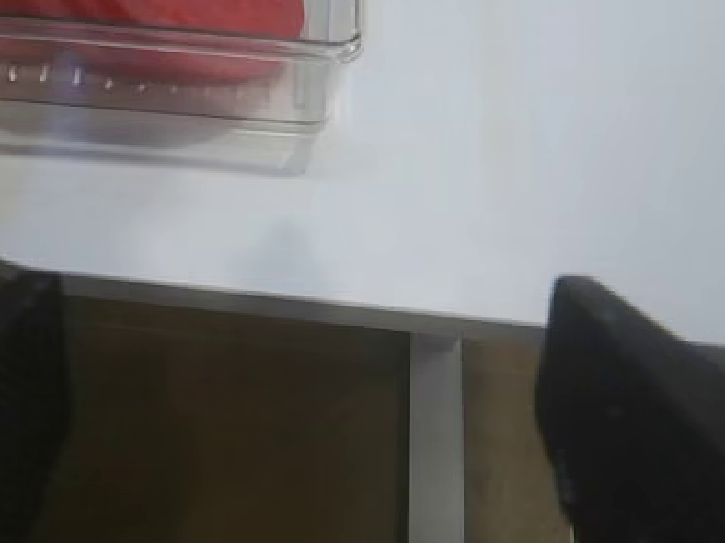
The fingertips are 0.142 m off the tabletop.
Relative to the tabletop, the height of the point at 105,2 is 0.049 m.
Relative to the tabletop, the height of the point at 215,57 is 0.039 m.
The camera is 0.260 m above the tabletop.
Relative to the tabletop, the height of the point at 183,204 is 0.000 m.
